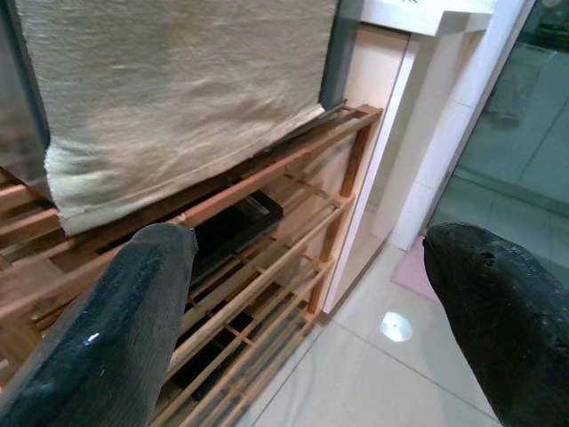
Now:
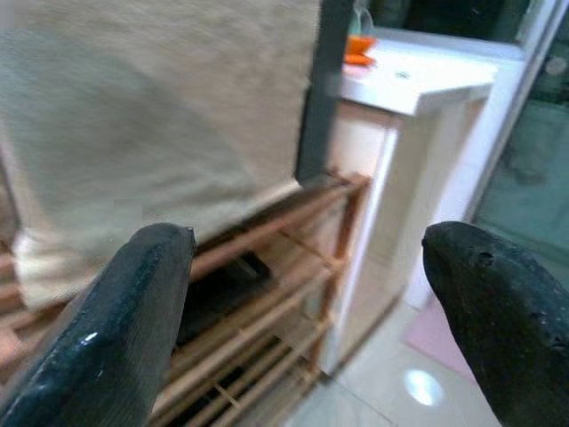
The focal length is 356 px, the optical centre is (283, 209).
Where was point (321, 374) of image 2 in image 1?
[320, 313]
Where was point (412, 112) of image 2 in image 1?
[434, 32]
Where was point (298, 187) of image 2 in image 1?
[322, 112]
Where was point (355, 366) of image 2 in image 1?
[349, 305]
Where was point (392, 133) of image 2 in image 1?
[409, 59]
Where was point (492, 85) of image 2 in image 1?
[490, 17]
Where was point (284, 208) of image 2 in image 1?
[306, 137]
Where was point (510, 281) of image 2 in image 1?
on the gripper
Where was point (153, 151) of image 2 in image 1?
[197, 48]
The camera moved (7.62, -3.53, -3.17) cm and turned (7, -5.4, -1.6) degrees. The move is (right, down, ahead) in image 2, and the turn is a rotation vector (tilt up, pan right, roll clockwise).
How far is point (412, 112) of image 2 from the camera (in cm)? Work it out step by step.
Match in image 1: (434, 32)
Lens distortion: small
Corrected for the turn = (434, 32) rotated by (-7, 5.4, 1.6) degrees = (471, 81)
Parallax in x = 471 − 412 = 59 px
Pixels from centre = 471 − 283 = 188 px
Depth = (focal length × move right − pixels from centre × move ahead) ÷ parallax = (356 × 7.62 − 188 × (-3.17)) ÷ 59 = (2712.72 − (-595.96)) ÷ 59 = 3308.68 ÷ 59 = 56.1 cm
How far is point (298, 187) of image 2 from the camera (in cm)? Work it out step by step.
Match in image 1: (322, 112)
Lens distortion: small
Corrected for the turn = (322, 112) rotated by (-7, 5.4, 1.6) degrees = (357, 158)
Parallax in x = 357 − 298 = 59 px
Pixels from centre = 357 − 283 = 74 px
Depth = (focal length × move right − pixels from centre × move ahead) ÷ parallax = (356 × 7.62 − 74 × (-3.17)) ÷ 59 = (2712.72 − (-234.58)) ÷ 59 = 2947.3 ÷ 59 = 50.0 cm
